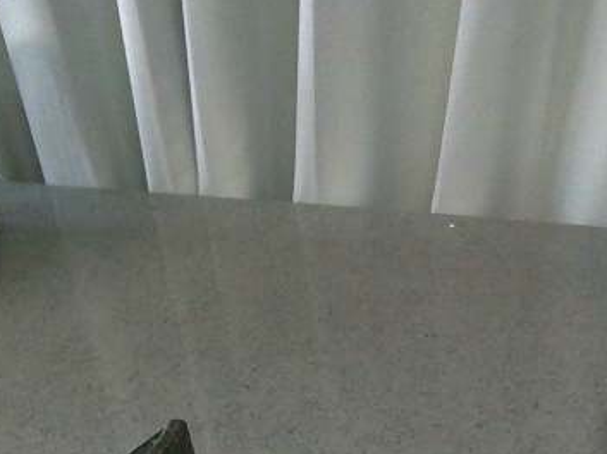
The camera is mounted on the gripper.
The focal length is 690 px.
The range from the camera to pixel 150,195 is 85.3 cm.
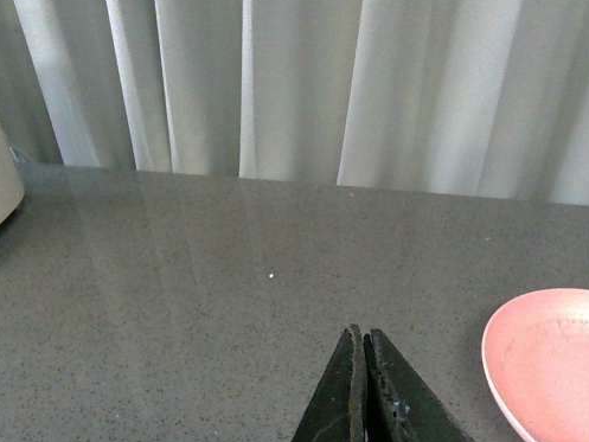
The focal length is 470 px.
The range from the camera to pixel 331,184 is 75.1 cm.
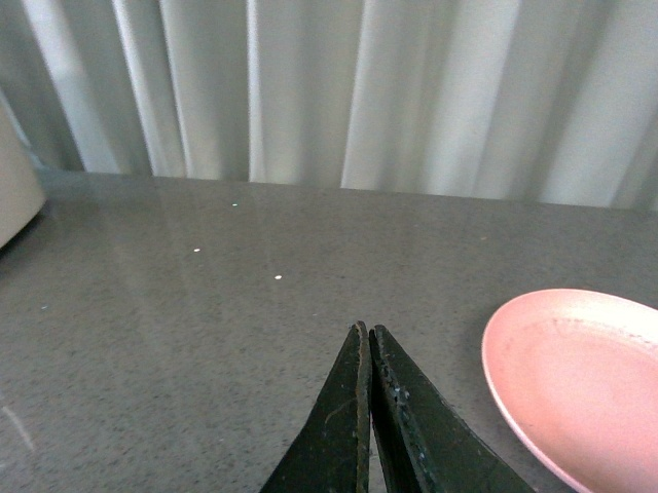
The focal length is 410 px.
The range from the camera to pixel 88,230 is 57.3 cm.
